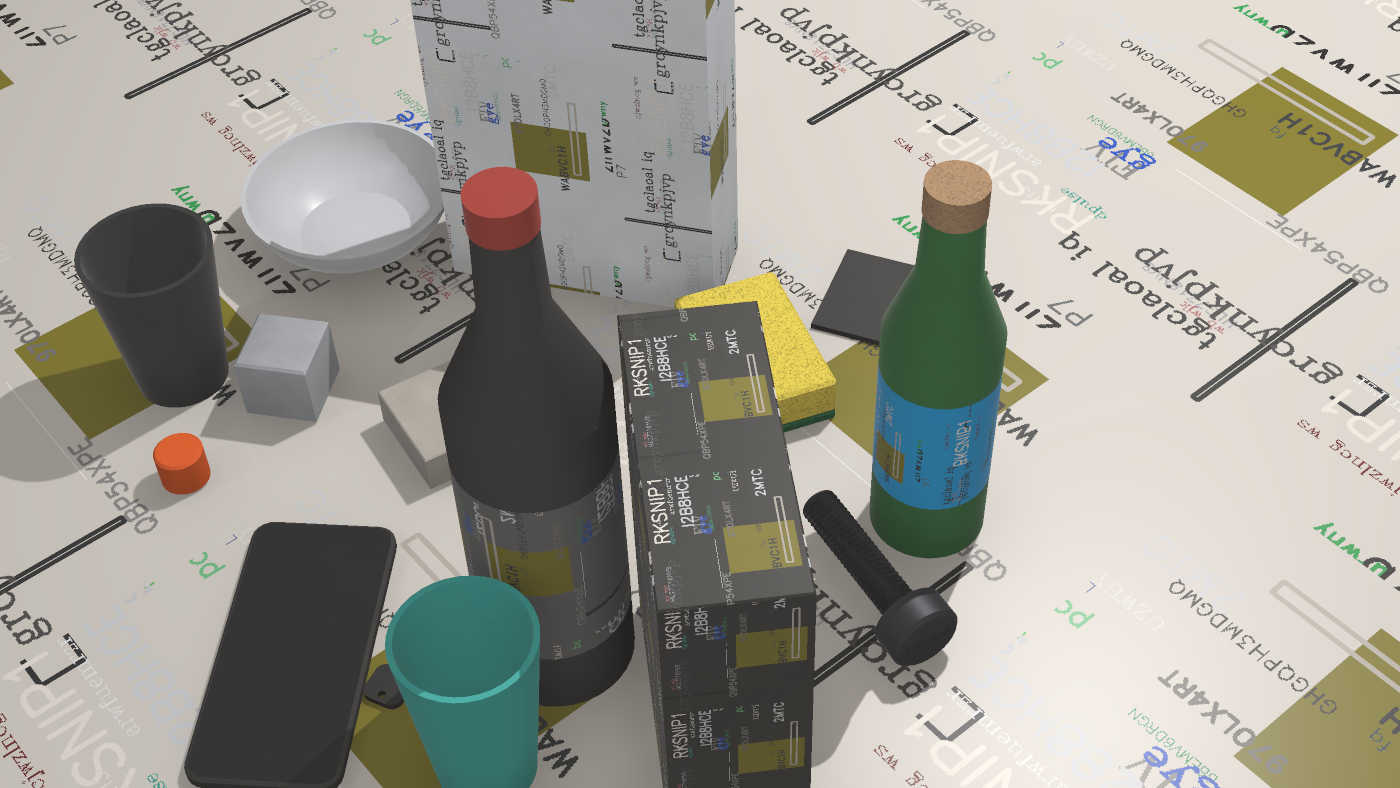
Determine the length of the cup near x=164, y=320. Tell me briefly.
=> The object referred to as the cup near x=164, y=320 is roughly 0.112 m long.
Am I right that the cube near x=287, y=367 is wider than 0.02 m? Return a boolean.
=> True
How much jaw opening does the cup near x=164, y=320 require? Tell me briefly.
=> The cup near x=164, y=320 is roughly 0.064 m across.
